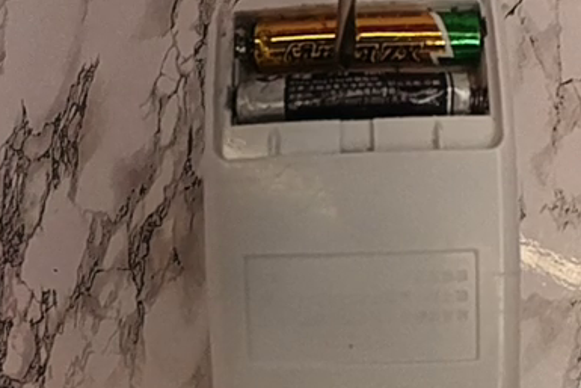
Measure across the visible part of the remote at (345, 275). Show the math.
Real size ~ 5.0 cm
Opposite edges: (207, 275), (518, 275)
Size in pixels = 518 - 207 = 311 px
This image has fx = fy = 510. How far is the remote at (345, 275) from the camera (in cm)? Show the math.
Distance from the camera = focal length * real size / size in pixels = 510 * 5.0 / 311 = 8.2 cm
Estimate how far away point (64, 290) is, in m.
0.23
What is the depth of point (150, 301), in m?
0.22
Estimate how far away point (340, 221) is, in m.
0.08
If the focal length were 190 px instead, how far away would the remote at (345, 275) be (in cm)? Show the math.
Distance from the camera = focal length * real size / size in pixels = 190 * 5.0 / 311 = 3.1 cm
